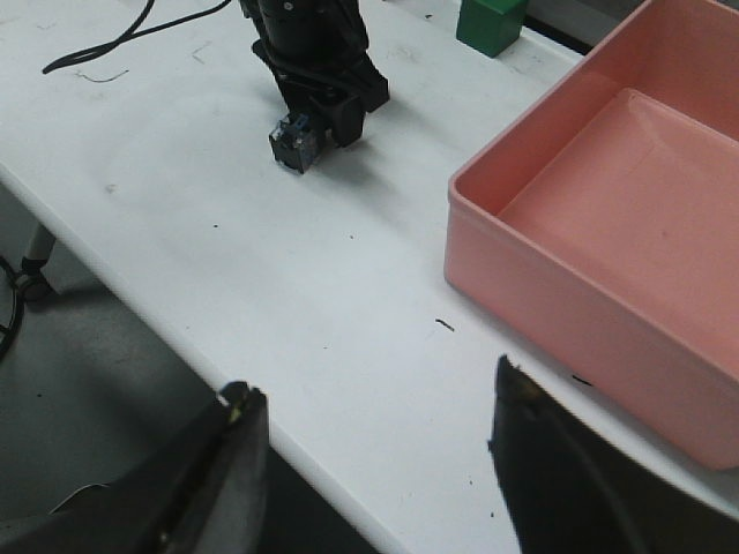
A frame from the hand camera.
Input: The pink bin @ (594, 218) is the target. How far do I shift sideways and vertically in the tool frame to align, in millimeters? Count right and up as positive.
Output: (177, -56)
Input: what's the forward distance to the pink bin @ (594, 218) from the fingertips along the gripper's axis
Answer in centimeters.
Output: 34.3
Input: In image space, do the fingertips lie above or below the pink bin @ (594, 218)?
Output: below
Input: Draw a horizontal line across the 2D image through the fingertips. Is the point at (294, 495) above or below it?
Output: below
